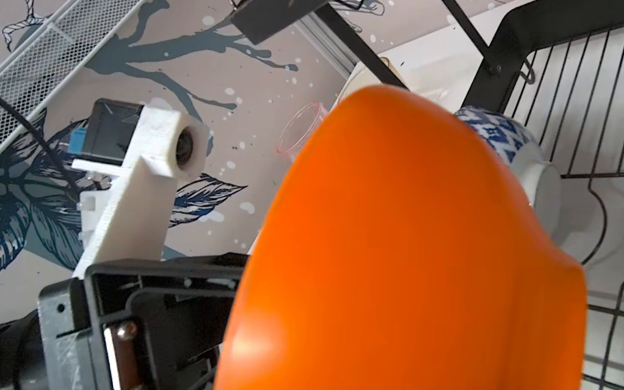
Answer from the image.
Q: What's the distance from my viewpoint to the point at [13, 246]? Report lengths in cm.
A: roughly 63.5 cm
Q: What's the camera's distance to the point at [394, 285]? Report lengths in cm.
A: roughly 6.5 cm
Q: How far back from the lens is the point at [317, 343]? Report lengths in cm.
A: roughly 6.3 cm
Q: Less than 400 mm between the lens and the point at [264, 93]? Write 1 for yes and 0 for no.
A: 0
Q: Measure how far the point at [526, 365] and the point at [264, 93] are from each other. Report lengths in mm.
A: roughly 763 mm
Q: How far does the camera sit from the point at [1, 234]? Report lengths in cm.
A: roughly 62.9 cm
